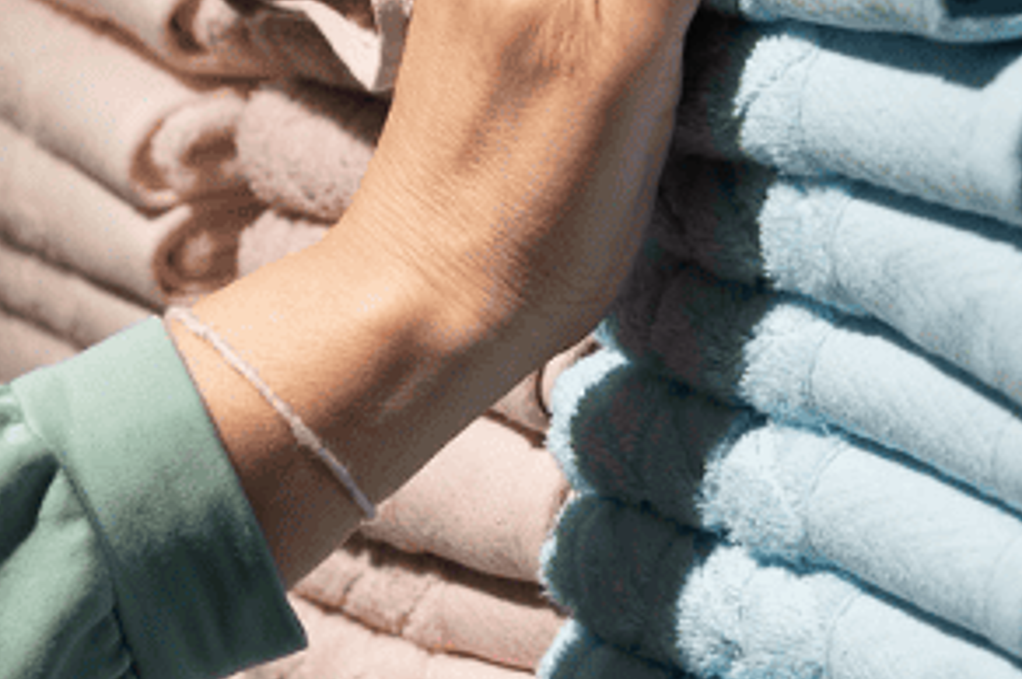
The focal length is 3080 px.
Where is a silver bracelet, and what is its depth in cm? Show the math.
Pixel: (278, 407)
Endpoints: (176, 306), (379, 516)
Span in the image = sqrt((379 - 176)^2 + (516 - 306)^2) = 292 px
True span: about 6.6 cm
Depth = focal length * true span / span in the image = 3080 * 6.6 / 292 = 69.6 cm
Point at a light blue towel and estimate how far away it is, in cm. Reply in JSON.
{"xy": [890, 523], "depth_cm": 66.0}
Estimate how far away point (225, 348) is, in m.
0.69
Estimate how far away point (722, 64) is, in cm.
68.2
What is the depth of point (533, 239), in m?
0.68
